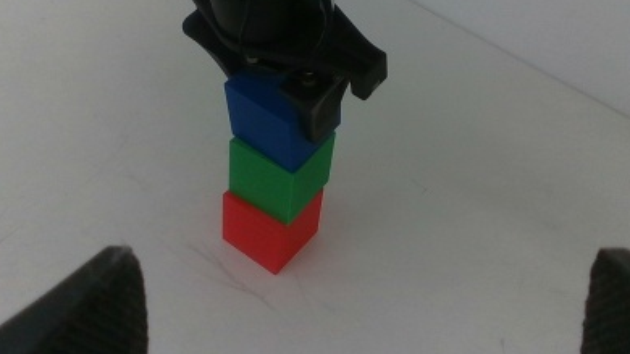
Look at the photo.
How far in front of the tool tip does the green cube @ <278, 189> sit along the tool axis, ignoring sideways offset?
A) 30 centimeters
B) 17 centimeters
A
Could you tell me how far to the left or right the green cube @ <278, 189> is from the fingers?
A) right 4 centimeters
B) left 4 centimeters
B
